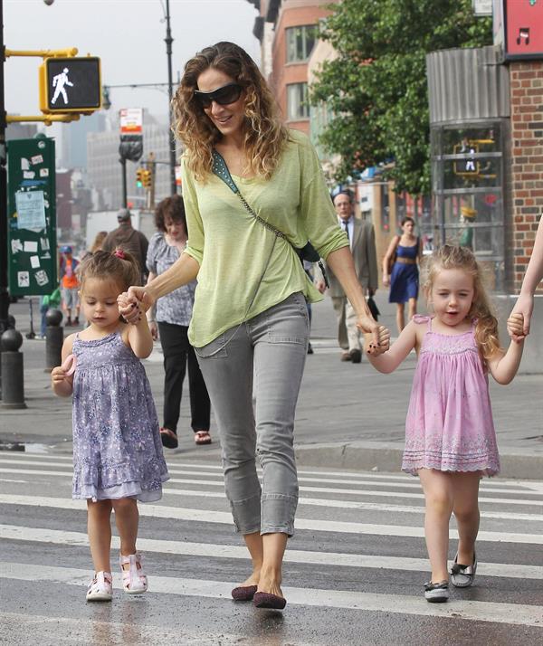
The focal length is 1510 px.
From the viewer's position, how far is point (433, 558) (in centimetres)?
531

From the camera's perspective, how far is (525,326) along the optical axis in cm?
534

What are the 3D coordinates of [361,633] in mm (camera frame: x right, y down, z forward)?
(284, 982, 4773)

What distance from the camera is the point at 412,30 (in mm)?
43000

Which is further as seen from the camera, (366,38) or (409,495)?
(366,38)

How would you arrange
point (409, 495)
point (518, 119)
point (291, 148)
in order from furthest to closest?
1. point (518, 119)
2. point (409, 495)
3. point (291, 148)

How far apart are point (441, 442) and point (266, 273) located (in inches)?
35.1

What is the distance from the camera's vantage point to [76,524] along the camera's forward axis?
23.9 ft

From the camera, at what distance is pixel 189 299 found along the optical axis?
10.7m

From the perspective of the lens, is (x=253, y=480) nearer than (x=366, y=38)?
Yes

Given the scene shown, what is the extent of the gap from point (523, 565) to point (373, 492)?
102 inches

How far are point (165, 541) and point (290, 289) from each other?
6.27 feet

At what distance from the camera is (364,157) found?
155 feet

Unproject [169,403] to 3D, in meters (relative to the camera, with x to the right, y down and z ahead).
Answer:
(-0.72, 0.57, 10.73)

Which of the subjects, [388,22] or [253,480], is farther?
[388,22]

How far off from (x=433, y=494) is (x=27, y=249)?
11035 mm

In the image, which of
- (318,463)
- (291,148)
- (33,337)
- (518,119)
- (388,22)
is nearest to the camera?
(291,148)

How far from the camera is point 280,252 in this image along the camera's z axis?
17.4ft

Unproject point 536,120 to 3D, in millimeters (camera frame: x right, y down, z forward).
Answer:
(2726, -2083, 15562)

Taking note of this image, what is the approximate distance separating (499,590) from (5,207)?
10.9m

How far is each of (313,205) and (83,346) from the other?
1001mm

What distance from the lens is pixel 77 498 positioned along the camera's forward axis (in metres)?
5.46

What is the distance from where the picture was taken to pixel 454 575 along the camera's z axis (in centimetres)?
556
